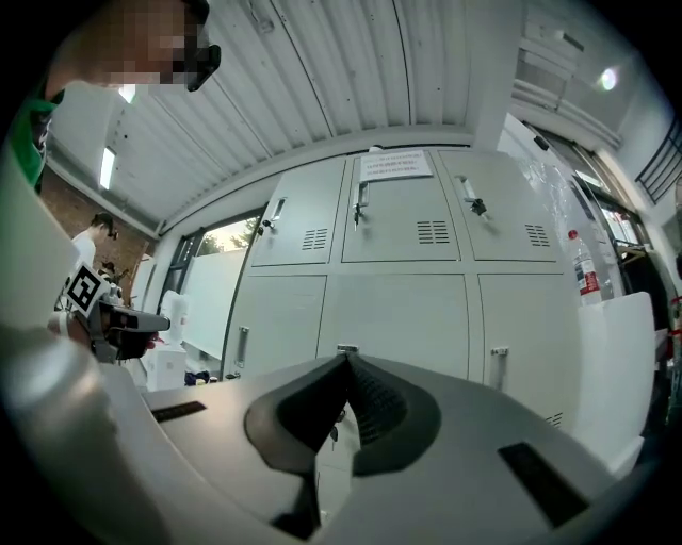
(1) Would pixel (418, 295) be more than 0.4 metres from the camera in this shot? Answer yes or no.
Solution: No
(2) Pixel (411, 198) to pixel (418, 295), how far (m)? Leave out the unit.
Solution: 0.257
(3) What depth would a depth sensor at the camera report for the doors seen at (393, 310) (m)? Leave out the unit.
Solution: 0.302
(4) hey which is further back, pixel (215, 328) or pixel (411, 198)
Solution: pixel (215, 328)
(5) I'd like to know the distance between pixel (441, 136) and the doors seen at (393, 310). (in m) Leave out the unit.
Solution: 1.567
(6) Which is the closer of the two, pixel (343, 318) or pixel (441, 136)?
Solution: pixel (343, 318)
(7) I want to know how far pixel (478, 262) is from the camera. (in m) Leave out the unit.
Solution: 0.281
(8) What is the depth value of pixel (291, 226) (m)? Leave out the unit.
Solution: 0.467
